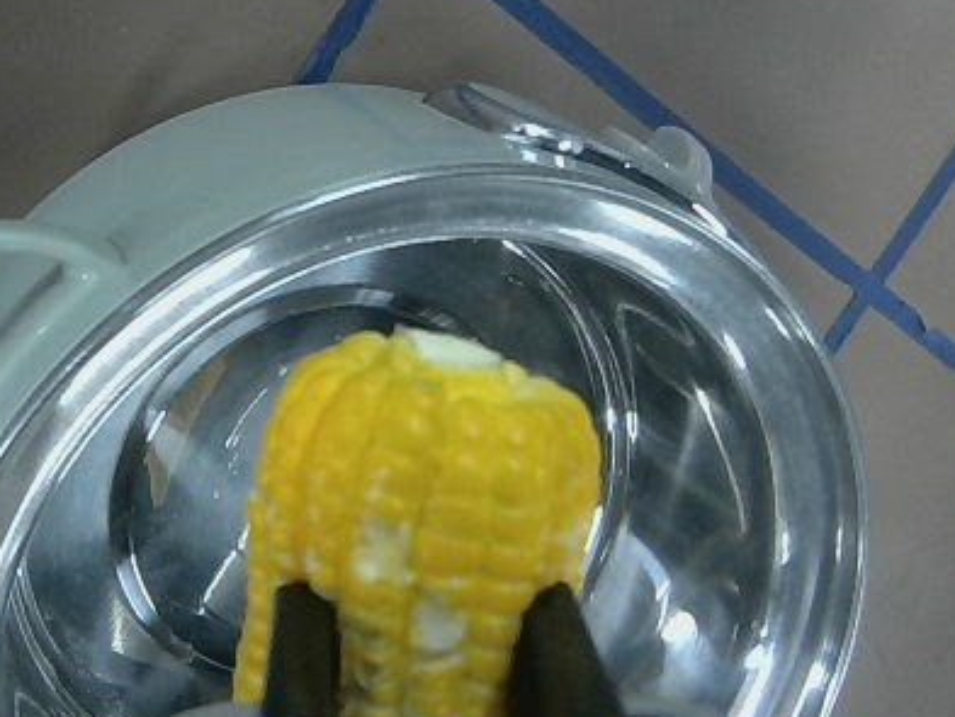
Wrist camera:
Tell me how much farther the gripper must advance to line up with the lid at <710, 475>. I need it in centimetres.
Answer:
Looks like 16.4 cm.
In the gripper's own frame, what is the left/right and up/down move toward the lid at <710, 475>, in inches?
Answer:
It's 3.8 in right and 1.0 in down.
